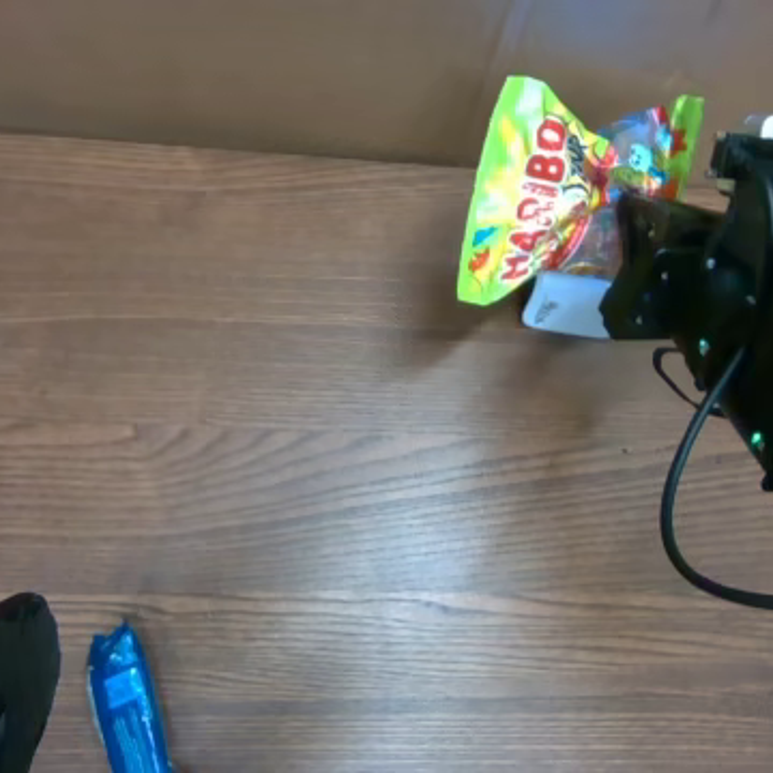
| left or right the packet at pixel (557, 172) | Right |
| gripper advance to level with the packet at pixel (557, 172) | 39.8 cm |
